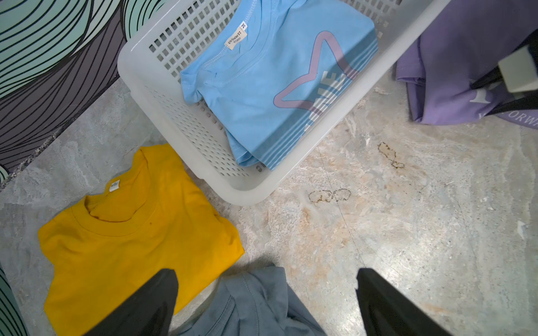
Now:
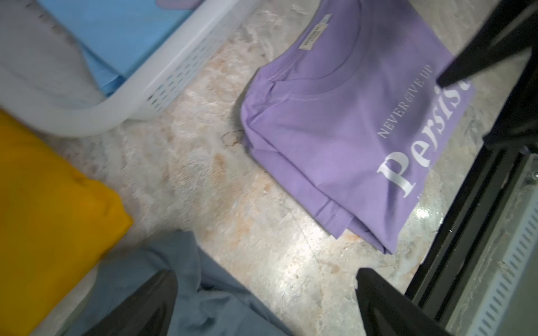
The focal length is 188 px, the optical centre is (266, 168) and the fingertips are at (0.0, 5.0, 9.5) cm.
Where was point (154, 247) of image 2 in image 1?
[256, 274]
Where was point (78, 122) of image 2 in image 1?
[244, 198]
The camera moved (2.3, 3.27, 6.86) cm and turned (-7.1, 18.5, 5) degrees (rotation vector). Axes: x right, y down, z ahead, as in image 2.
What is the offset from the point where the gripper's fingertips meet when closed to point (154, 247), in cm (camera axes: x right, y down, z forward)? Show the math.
Same point in image 1: (256, 274)
Lens distortion: small
With the camera's turn undone = (256, 274) rotated by (7.1, -18.5, -5) degrees = (203, 254)
Shift in x = 203 - 154 = 49 px
Pixels from centre = 203 - 266 = -63 px
Depth = (focal length · move right - pixels from centre · move ahead) / shift = (188 · 2.3 - (-63) · 6.86) / 49 = (432.4 - (-432.18)) / 49 = 864.58 / 49 = 17.6 cm
Right of the camera ≈ -10.5 cm
Down from the camera ≈ 6.9 cm
Offset = (right, down, depth) - fingertips = (-10.5, 6.9, 17.6) - (0.0, 5.0, 9.5) = (-10.5, 1.9, 8.1) cm
If I closed now, would that point be between the fingertips? no
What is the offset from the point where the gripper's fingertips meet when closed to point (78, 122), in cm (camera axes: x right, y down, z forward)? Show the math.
Same point in image 1: (244, 198)
Lens distortion: small
With the camera's turn undone = (244, 198) rotated by (7.1, -18.5, -5) degrees = (180, 181)
Shift in x = 180 - 78 = 102 px
Pixels from centre = 180 - 266 = -86 px
Depth = (focal length · move right - pixels from centre · move ahead) / shift = (188 · 2.3 - (-86) · 6.86) / 102 = (432.4 - (-589.96)) / 102 = 1022.36 / 102 = 10.0 cm
Right of the camera = (x - centre x) · depth / focal length = (78 - 266) · 10.0 / 188 = -10.0 cm
Down from the camera = (y - centre y) · depth / focal length = (122 - 168) · 10.0 / 188 = -2.4 cm
Offset = (right, down, depth) - fingertips = (-10.0, -2.4, 10.0) - (0.0, 5.0, 9.5) = (-10.0, -7.4, 0.5) cm
If I closed now, would that point be between the fingertips? no
